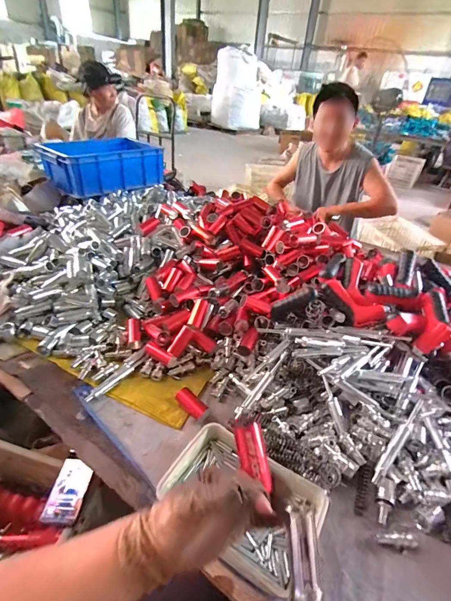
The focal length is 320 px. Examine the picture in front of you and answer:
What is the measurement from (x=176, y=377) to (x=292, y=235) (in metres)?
0.445

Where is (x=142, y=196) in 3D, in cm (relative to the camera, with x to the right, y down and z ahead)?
(-28.9, -36.1, 111.7)

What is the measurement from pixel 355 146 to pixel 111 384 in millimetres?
1435

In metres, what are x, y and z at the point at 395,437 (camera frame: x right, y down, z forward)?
(0.270, 0.218, 0.509)

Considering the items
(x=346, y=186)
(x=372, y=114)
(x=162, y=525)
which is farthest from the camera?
(x=372, y=114)

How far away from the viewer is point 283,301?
0.684 metres

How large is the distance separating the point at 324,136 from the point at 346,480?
1315mm

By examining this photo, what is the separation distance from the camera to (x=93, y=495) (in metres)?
0.715

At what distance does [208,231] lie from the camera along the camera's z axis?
0.879 m

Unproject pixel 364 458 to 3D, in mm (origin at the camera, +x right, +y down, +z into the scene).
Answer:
(215, 245, 497)

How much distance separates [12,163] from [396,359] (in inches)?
74.51

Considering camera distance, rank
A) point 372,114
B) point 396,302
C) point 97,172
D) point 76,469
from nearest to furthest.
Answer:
point 396,302, point 76,469, point 97,172, point 372,114

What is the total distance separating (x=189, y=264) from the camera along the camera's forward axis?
0.840 metres

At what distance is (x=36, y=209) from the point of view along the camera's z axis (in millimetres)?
1169

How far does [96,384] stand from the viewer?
60.5 cm

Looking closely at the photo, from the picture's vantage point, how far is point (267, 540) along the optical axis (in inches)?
16.15

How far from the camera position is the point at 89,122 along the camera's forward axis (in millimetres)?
2023

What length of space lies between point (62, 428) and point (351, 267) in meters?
0.660

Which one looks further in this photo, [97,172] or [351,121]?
[351,121]

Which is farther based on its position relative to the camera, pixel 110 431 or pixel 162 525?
pixel 110 431

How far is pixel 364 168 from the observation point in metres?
1.457

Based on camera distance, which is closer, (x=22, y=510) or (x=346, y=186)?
(x=22, y=510)

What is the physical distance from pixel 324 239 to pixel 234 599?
0.701m
